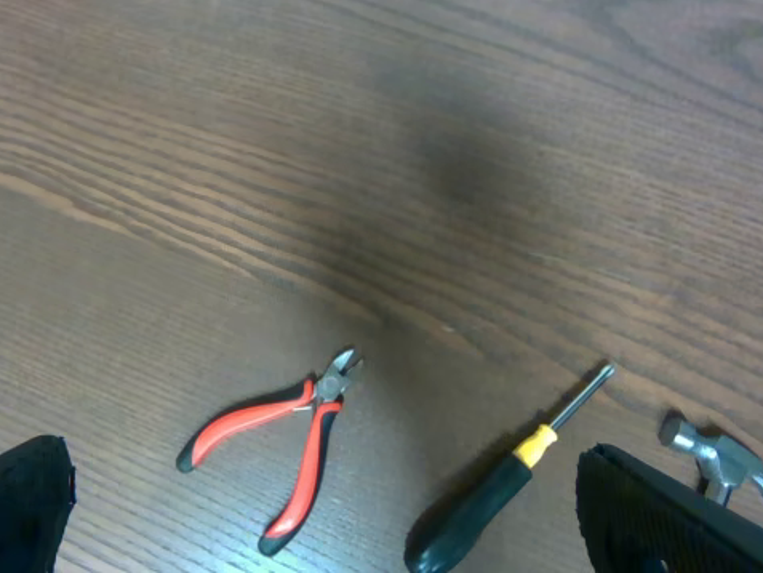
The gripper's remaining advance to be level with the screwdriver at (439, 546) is 10.0 centimetres.
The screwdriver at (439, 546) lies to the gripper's right.
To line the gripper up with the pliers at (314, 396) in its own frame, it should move 0.6 centimetres to the left and 10.4 centimetres down.
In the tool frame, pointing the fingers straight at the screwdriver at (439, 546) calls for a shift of 5.5 centimetres to the right and 15.3 centimetres down.
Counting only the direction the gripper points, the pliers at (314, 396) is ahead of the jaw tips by 15.4 centimetres.
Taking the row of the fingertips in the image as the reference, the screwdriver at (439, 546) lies below it.
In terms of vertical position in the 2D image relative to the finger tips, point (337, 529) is further down.
